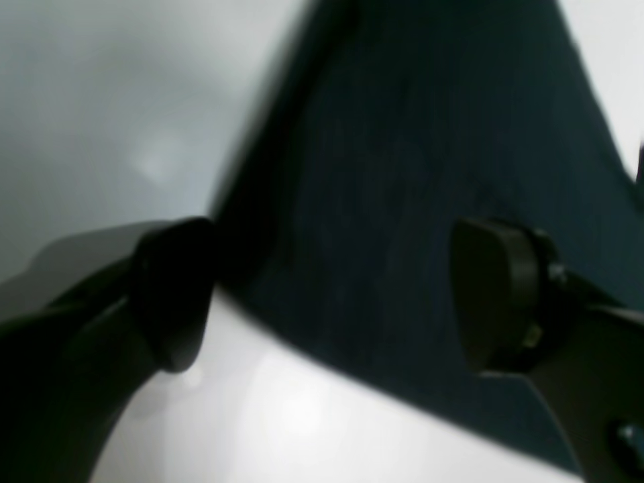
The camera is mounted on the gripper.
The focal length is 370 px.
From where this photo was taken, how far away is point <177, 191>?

I'd estimate 12.5 cm.

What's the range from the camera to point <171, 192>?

Somewhere near 12.4 cm.

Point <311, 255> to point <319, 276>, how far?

About 1.0 cm apart.

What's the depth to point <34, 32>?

10.2 cm.

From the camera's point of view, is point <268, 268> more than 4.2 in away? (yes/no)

Yes

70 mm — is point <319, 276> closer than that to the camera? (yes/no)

No

